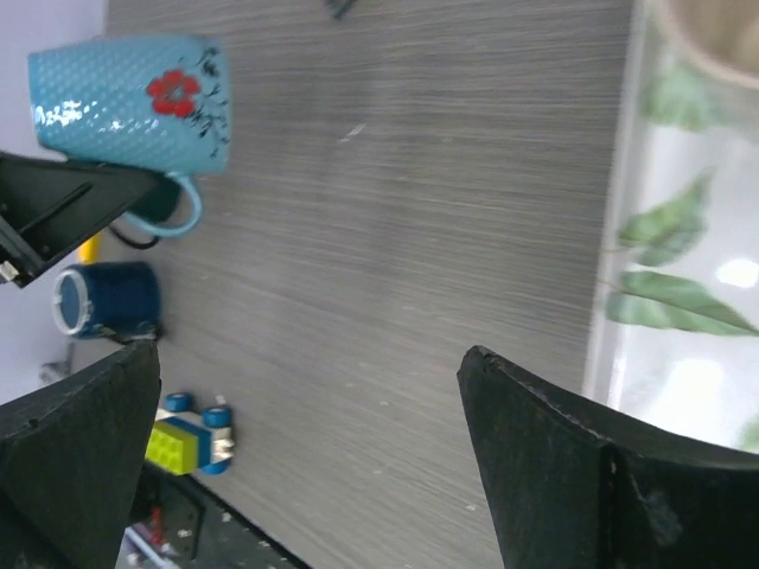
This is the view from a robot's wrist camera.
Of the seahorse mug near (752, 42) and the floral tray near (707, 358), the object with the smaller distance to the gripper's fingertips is the floral tray.
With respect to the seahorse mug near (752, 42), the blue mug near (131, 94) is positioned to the left in the frame.
